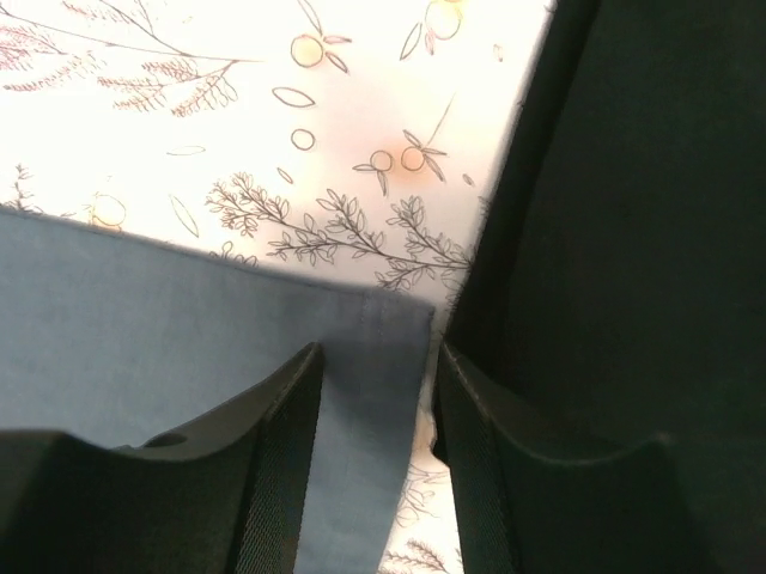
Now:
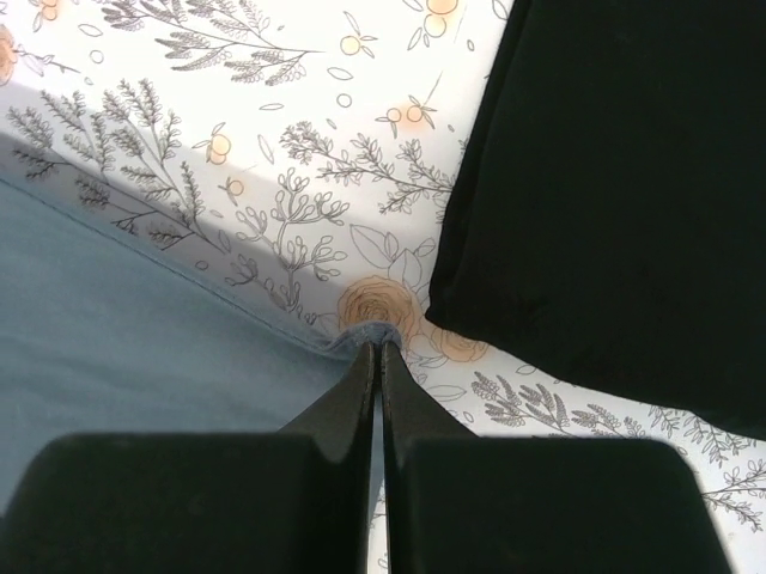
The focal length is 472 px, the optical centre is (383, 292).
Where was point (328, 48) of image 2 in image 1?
[271, 55]
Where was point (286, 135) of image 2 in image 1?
[215, 194]
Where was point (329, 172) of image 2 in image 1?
[287, 247]
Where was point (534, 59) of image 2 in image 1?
[602, 83]
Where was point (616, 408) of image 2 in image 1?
hidden
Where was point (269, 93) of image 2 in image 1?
[180, 129]
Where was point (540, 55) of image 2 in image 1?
[611, 77]
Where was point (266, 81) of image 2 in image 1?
[172, 110]
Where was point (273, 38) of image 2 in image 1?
[176, 38]
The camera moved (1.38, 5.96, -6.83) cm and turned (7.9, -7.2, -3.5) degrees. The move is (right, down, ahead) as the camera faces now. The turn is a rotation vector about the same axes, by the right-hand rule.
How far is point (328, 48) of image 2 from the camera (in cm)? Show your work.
Same point in image 1: (271, 55)
Lens distortion: small
With the camera's turn undone = (271, 55) rotated by (-7.9, 7.2, 3.5) degrees = (348, 131)
Shift in y = 131 - 48 = 83 px
Pixels from centre = 131 - 292 = -161 px
Depth = (focal length · move down - pixels from centre · move ahead) / shift = (472 · 5.96 - (-161) · (-6.83)) / 83 = (2813.12 - 1099.63) / 83 = 1713.49 / 83 = 20.6 cm
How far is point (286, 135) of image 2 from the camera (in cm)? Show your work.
Same point in image 1: (215, 194)
Lens distortion: small
With the camera's turn undone = (215, 194) rotated by (-7.9, 7.2, 3.5) degrees = (286, 255)
Shift in y = 255 - 135 = 120 px
Pixels from centre = 255 - 292 = -37 px
Depth = (focal length · move down - pixels from centre · move ahead) / shift = (472 · 5.96 - (-37) · (-6.83)) / 120 = (2813.12 - 252.71) / 120 = 2560.41 / 120 = 21.3 cm
